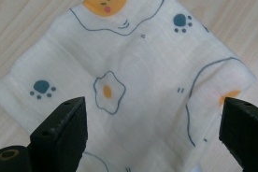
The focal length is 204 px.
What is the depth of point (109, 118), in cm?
14.8
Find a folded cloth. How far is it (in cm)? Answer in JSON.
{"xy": [125, 93], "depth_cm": 14.6}
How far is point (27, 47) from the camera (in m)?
0.165
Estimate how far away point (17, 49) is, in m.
0.164
